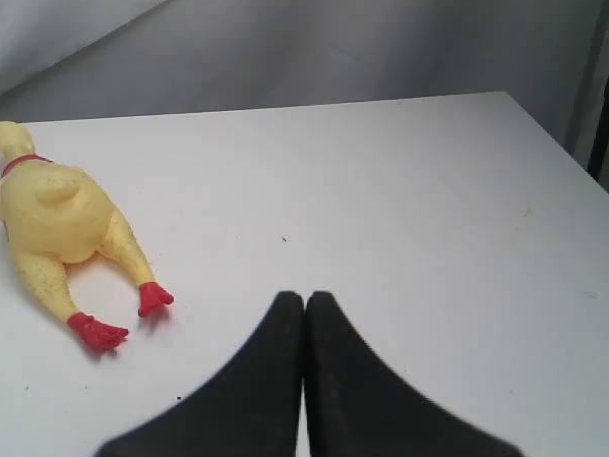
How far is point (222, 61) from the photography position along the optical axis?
853 mm

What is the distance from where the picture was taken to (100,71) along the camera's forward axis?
0.850m

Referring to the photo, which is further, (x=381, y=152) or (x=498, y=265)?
(x=381, y=152)

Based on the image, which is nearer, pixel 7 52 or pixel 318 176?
pixel 318 176

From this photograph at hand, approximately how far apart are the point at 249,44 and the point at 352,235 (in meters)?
0.522

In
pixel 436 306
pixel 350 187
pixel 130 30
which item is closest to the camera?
pixel 436 306

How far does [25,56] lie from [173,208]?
0.536 meters

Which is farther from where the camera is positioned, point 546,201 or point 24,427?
point 546,201

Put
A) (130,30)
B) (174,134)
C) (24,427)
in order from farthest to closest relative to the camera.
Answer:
(130,30) > (174,134) > (24,427)

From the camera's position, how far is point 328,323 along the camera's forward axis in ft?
0.324

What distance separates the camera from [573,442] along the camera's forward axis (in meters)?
0.288

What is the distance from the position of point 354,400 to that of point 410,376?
27.1cm

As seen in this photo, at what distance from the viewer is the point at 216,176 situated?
534 mm

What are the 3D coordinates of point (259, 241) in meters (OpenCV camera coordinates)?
(-0.039, 0.012, 0.440)

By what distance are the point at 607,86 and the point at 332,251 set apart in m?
0.786

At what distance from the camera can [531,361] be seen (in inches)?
13.10

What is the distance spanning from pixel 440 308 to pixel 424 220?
0.109 m

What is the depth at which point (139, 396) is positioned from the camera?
0.318 m

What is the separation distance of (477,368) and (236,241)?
21.9 centimetres

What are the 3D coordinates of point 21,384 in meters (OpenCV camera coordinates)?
(-0.182, 0.100, 0.327)

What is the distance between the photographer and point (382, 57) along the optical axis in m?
0.863

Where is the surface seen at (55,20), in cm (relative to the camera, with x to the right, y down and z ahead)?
(-39.5, -32.9, 78.9)

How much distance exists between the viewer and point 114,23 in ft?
2.627
